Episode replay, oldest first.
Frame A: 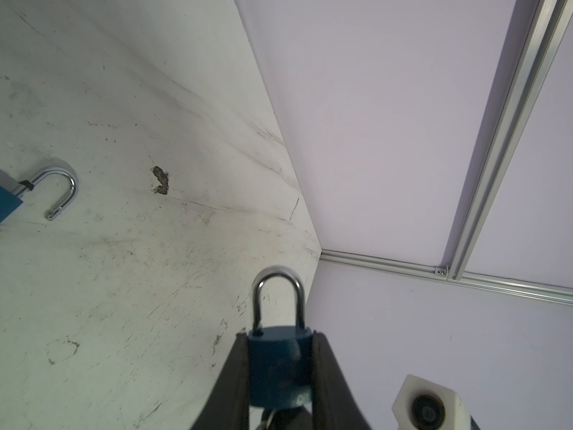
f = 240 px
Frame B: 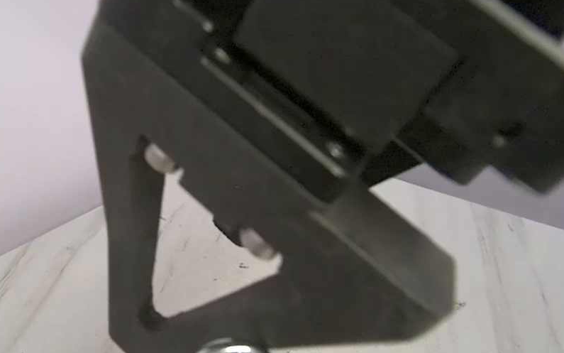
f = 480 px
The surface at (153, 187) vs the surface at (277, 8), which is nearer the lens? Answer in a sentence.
Comparing how far the surface at (153, 187) and the surface at (277, 8) are from the camera, the nearer is the surface at (277, 8).
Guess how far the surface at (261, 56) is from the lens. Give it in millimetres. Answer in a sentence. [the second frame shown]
The surface at (261, 56) sits 76 mm from the camera.
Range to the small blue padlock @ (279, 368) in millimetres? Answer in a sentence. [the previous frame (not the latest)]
The range from the camera to the small blue padlock @ (279, 368) is 88 mm.
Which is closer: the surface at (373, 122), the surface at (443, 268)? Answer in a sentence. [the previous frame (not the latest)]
Comparing the surface at (373, 122) with the surface at (443, 268), the nearer to the camera is the surface at (373, 122).
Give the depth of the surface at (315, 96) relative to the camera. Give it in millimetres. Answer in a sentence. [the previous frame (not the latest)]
From the look of it, the surface at (315, 96) is 457 mm from the camera.
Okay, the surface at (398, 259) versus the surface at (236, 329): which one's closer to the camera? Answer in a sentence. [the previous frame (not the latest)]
From the camera's viewpoint, the closer of the surface at (398, 259) and the surface at (236, 329) is the surface at (236, 329).
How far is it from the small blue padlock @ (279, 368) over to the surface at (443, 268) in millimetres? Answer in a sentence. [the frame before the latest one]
The distance separating the small blue padlock @ (279, 368) and the surface at (443, 268) is roughly 784 mm.
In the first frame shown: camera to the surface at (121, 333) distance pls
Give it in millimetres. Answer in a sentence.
From the lens, the surface at (121, 333) is about 251 mm away.
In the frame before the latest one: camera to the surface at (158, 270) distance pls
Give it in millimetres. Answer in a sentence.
The range from the camera to the surface at (158, 270) is 283 mm.
